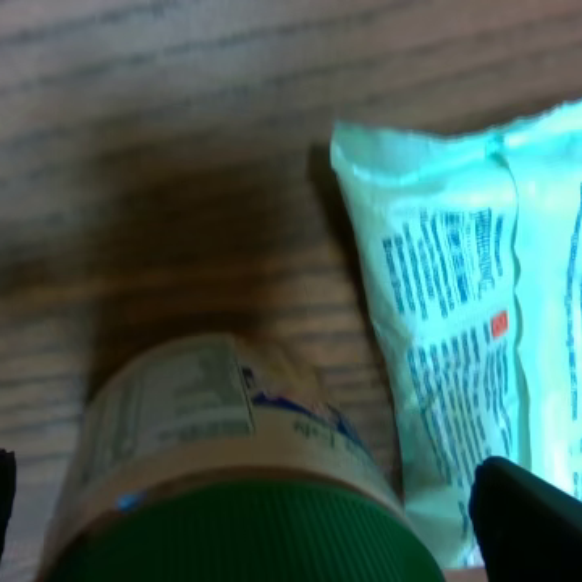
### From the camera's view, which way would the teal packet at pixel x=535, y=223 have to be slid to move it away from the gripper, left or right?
Right.

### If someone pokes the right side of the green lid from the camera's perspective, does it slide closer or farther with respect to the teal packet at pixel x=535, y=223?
Farther.

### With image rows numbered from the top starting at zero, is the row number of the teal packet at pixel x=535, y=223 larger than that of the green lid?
No.

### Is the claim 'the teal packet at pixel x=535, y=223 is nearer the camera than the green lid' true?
No.

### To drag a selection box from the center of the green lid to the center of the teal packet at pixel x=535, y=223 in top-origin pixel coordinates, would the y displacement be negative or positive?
Negative.

